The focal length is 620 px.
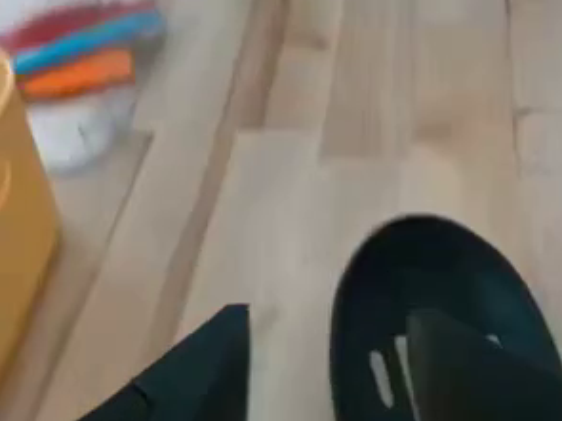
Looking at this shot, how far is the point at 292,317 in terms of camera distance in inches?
9.34

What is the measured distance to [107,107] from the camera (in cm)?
35.0

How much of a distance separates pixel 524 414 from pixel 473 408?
11 millimetres

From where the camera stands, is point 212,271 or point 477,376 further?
point 212,271

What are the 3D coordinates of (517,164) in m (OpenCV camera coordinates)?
(0.105, -0.020, 0.275)

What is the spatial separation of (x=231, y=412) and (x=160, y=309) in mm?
169

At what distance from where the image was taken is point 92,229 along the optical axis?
0.934 ft

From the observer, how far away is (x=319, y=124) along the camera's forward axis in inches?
12.27

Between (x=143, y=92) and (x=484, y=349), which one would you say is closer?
(x=484, y=349)

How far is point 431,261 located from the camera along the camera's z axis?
0.21 metres

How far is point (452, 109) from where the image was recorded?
0.30 metres

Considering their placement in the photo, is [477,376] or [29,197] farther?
[29,197]

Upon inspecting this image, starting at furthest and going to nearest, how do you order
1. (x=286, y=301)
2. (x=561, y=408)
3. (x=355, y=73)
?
1. (x=355, y=73)
2. (x=286, y=301)
3. (x=561, y=408)

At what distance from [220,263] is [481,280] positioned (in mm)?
108

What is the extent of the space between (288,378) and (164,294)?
66 mm

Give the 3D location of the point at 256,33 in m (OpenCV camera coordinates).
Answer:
(-0.015, -0.107, 0.377)

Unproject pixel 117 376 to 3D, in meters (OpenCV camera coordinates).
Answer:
(-0.062, 0.062, 0.230)

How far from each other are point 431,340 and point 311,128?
8.90 inches

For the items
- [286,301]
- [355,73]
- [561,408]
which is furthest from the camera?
[355,73]

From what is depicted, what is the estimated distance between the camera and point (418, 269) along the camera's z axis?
210 millimetres

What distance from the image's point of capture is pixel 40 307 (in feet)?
0.84

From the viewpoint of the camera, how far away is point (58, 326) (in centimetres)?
24.9

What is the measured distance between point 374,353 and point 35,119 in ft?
0.81
